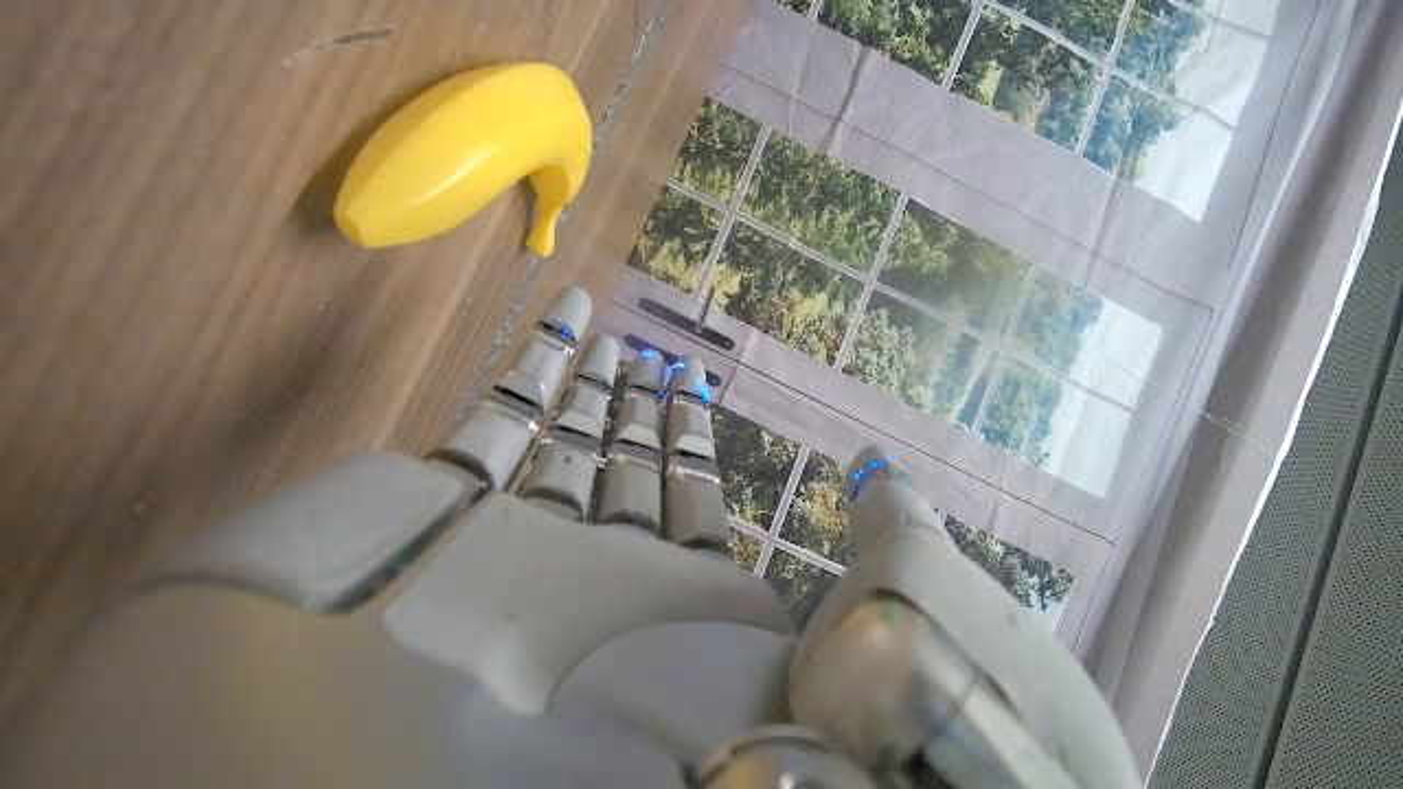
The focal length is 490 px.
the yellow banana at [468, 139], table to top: 3.1 centimetres
